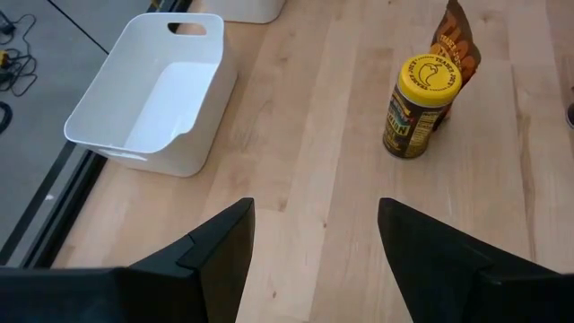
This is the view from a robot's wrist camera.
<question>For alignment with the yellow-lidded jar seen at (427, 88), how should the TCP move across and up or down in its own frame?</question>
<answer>99 millimetres to the right, 34 millimetres up</answer>
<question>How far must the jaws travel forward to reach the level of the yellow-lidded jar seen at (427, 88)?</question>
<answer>approximately 141 millimetres</answer>
